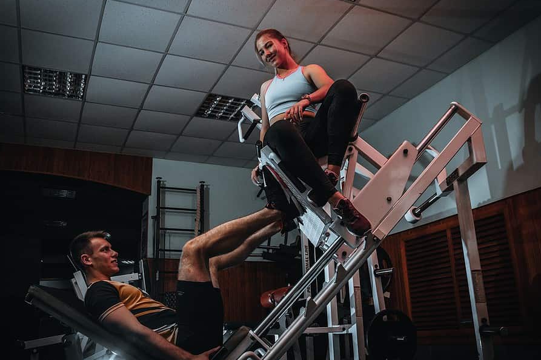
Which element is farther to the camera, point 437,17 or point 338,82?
point 437,17

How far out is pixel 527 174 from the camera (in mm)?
4213

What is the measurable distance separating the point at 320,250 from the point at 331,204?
2.61m

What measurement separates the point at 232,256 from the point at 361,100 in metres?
1.12

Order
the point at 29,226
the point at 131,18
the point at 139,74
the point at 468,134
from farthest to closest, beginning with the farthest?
the point at 29,226
the point at 139,74
the point at 131,18
the point at 468,134

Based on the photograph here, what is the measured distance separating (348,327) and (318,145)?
5.96ft

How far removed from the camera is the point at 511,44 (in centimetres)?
452

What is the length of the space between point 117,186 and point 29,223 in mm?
1270

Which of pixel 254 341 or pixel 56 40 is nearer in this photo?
pixel 254 341

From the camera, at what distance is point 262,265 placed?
708cm

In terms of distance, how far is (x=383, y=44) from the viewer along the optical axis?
184 inches

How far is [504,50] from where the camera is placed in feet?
15.0

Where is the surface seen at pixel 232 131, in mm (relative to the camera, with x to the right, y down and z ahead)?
(-534, -672, 6344)

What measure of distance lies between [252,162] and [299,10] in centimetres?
360

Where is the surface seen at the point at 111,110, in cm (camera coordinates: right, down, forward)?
(-195, -85, 555)

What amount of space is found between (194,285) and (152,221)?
182 inches

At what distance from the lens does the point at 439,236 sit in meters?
5.06

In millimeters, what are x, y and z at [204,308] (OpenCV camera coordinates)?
(-318, 620, 2182)

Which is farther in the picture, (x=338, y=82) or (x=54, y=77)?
(x=54, y=77)

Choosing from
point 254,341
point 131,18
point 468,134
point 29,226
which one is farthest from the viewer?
point 29,226

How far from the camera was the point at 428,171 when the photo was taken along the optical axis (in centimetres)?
272

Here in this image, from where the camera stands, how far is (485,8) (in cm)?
419

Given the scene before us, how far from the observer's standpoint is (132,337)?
6.61 feet
